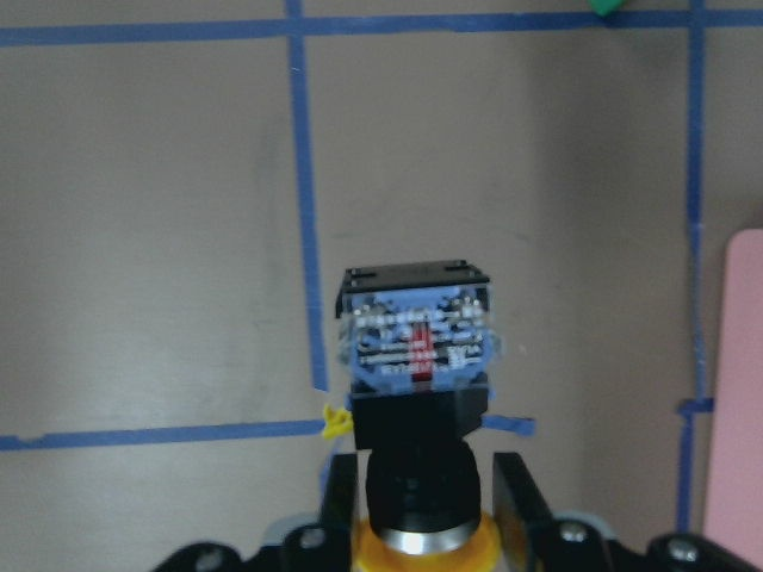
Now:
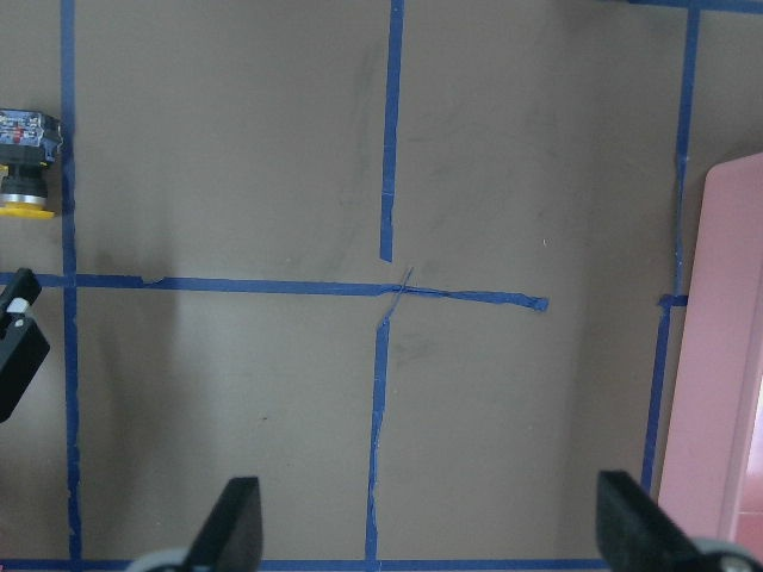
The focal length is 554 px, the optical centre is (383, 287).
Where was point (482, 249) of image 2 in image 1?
hidden
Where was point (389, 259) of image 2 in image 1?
[324, 387]
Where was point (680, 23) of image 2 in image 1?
[679, 49]
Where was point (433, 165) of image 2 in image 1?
[369, 266]
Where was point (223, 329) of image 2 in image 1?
[126, 490]
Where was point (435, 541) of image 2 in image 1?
out of view
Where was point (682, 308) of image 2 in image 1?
[708, 414]
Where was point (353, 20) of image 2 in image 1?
[246, 93]
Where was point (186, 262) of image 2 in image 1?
[70, 414]
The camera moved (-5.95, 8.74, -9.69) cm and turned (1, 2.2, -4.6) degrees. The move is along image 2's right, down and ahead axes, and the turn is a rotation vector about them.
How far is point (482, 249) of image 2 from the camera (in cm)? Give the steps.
Match in image 1: hidden, so can't triangulate
Depth by eye: about 44.3 cm
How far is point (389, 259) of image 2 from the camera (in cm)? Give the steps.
Match in image 1: (324, 387)
Lens distortion: small
With the camera's turn undone = (324, 387) rotated by (-1, -2.2, 4.6) degrees = (294, 392)
Parallax in y = 392 - 259 = 133 px
Pixels from centre = 392 - 287 = 105 px
Depth = (focal length * move down - pixels from centre * move ahead) / parallax = (554 * 8.74 - 105 * (-9.69)) / 133 = (4841.96 - (-1017.45)) / 133 = 5859.41 / 133 = 44.1 cm
